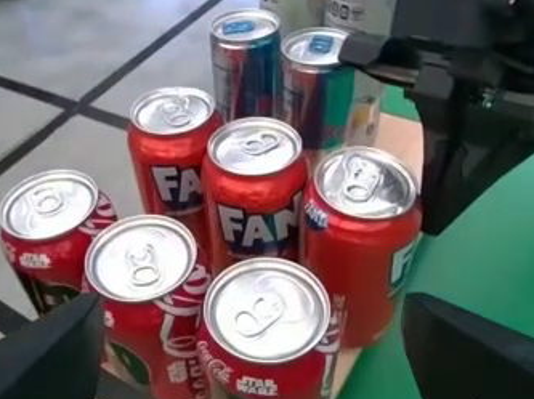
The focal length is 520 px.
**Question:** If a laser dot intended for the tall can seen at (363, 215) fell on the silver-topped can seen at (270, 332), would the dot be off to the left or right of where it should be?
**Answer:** left

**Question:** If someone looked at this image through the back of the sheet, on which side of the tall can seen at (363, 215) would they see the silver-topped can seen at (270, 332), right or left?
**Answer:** right

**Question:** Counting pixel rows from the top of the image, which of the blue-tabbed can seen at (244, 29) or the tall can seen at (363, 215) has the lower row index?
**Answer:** the blue-tabbed can

